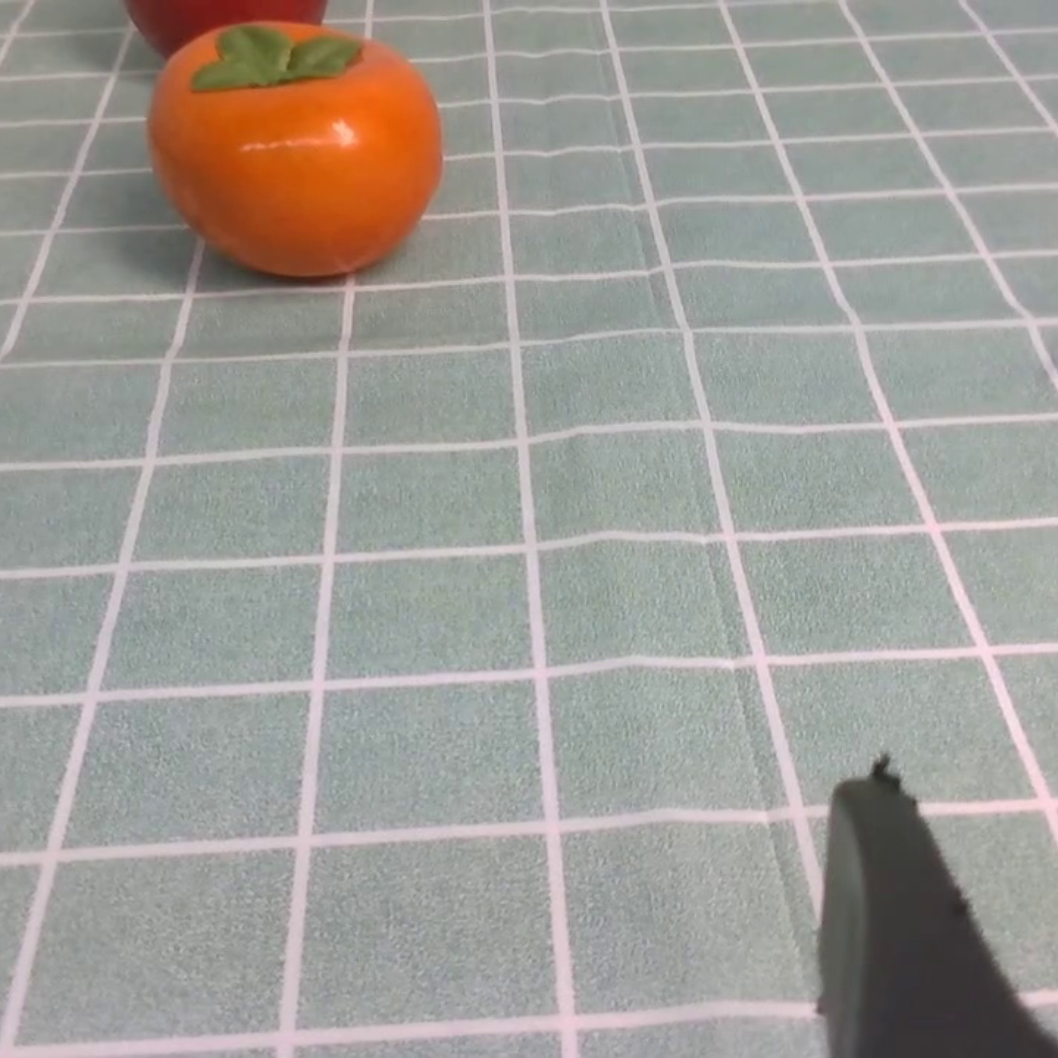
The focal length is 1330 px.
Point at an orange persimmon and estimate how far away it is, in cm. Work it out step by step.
Location: (291, 147)
Edges: (147, 139), (441, 139)
Size in the image = 441 - 147 = 294 px
Actual size ~ 8.4 cm
Depth = focal length * actual size / size in the image = 1330 * 8.4 / 294 = 38.0 cm
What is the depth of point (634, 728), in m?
0.287
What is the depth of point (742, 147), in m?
0.473
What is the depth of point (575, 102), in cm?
50.4
